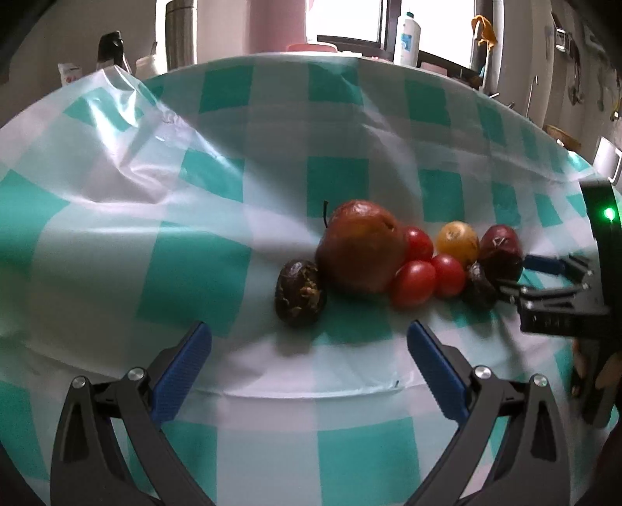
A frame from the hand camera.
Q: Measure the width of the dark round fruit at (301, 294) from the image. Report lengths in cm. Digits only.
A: 3.2
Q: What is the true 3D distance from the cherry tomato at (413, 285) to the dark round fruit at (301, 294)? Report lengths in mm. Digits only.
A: 78
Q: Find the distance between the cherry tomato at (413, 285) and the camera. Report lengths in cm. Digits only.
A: 15.4
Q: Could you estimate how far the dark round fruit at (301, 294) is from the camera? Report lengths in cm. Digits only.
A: 14.0
